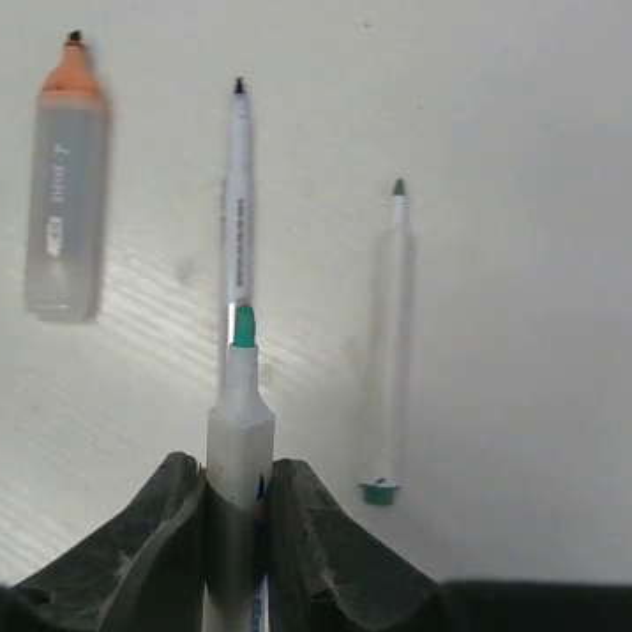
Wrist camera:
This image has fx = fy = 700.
Measure longest side of the orange marker at (71, 126). (Unit: millimetres) Number only.

104

narrower than 60 mm, the orange marker at (71, 126)? True or false?

true

what is distance between the thin white pen barrel at (392, 285) and the orange marker at (71, 126)
(Unit: millimetres) Number only.

124

